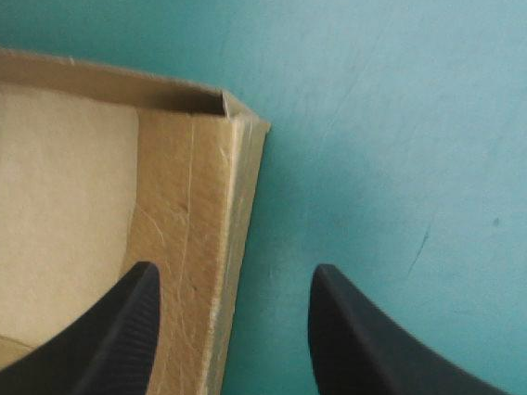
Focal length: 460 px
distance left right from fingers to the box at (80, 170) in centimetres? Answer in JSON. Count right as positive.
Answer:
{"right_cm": -9.6}
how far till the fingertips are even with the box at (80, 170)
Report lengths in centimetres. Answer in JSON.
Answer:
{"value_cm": 16.9}
